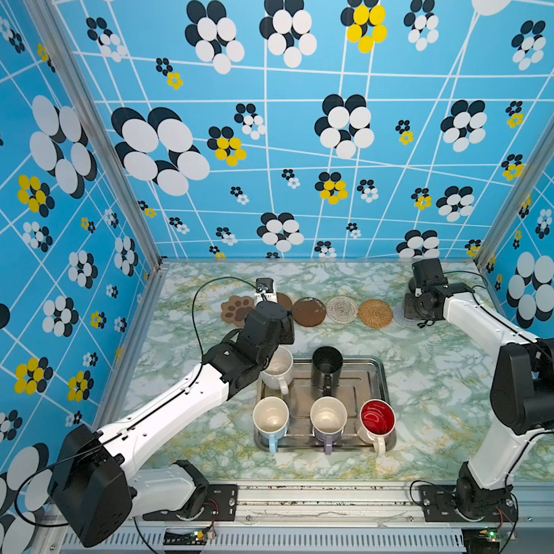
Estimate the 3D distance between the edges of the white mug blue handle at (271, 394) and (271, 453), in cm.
12.3
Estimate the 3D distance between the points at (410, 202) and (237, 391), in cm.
82.5
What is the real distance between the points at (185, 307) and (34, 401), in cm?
46.7
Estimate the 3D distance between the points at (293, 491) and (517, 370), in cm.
56.1
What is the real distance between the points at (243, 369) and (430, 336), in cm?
68.3
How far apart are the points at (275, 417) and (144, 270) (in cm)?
72.0
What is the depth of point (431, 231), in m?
1.171
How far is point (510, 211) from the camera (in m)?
1.058
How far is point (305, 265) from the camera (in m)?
1.217
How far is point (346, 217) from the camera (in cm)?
114.6
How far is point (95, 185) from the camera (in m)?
0.918
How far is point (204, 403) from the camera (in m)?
0.514
